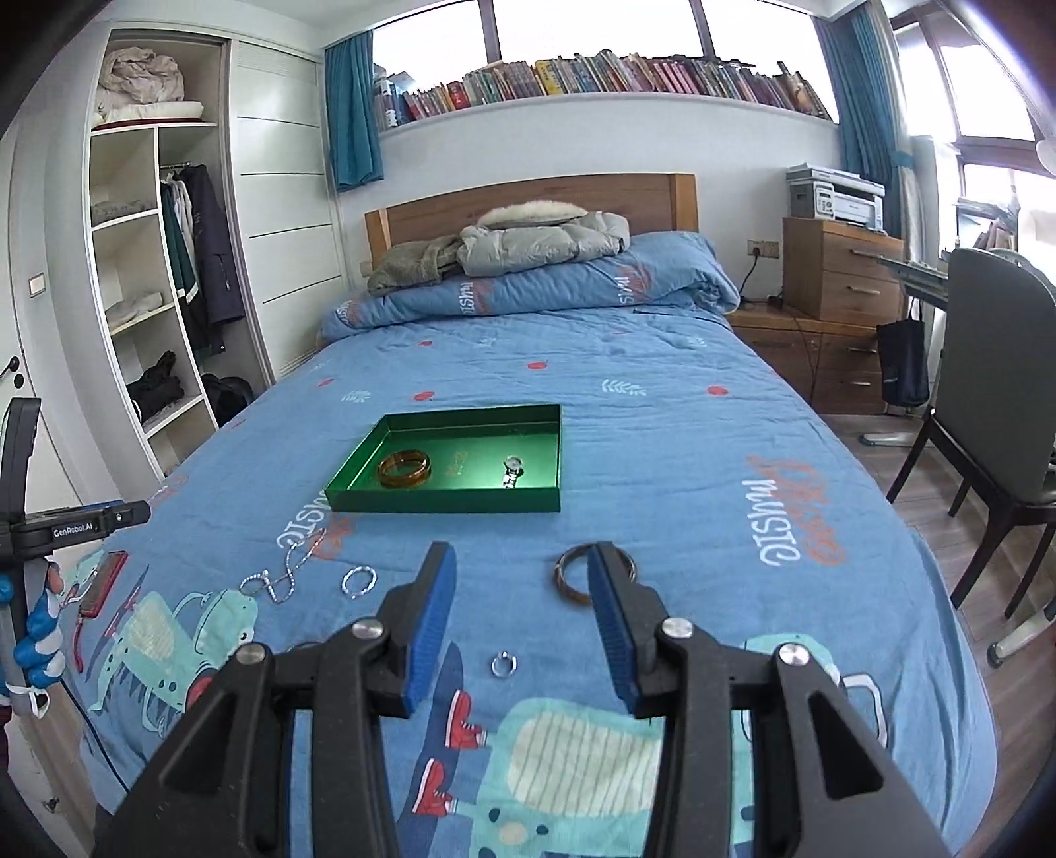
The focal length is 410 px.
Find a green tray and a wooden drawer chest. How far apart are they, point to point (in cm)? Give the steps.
Green tray: at (467, 445), depth ≈ 60.2 cm
Wooden drawer chest: at (826, 362), depth ≈ 132.0 cm
Gap in the image plane ≈ 139.8 cm
Depth gap = 132.0 - 60.2 = 71.8 cm
Straight-line distance = √(gap in the image plane² + depth gap²) = √(139.8² + 71.8²) = 157.2 cm
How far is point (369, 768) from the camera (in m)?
0.04
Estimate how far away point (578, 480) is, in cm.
50.0
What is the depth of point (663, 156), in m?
1.38
